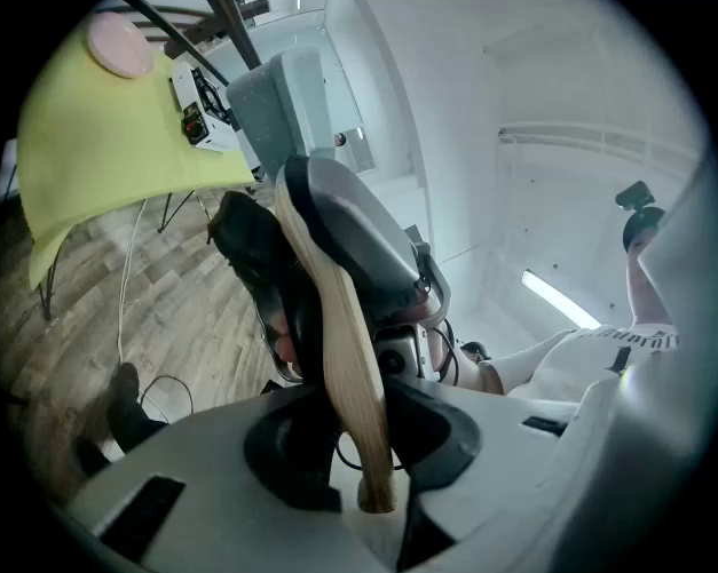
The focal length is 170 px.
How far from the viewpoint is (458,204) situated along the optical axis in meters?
1.899

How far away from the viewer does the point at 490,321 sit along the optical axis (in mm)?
2713

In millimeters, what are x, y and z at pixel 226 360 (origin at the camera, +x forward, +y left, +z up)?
(1039, 986, -550)

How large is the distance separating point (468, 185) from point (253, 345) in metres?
3.023

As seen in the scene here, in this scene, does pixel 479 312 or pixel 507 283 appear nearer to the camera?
pixel 507 283

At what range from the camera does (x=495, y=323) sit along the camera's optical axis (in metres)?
2.610

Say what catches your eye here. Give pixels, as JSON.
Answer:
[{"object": "handle", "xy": [338, 339]}, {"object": "pan", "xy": [352, 215]}]

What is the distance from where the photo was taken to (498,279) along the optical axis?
2348mm

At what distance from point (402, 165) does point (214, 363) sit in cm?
444.0

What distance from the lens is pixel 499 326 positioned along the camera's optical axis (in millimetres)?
2523

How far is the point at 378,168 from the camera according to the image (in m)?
3.263

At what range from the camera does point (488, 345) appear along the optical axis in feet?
8.153

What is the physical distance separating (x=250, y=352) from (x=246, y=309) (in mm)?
448

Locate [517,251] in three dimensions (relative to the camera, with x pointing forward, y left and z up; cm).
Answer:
(184.3, -216.1, 49.4)

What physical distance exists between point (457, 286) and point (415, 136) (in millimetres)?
2256

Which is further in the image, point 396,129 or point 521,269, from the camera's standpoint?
point 396,129

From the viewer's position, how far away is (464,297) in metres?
2.840
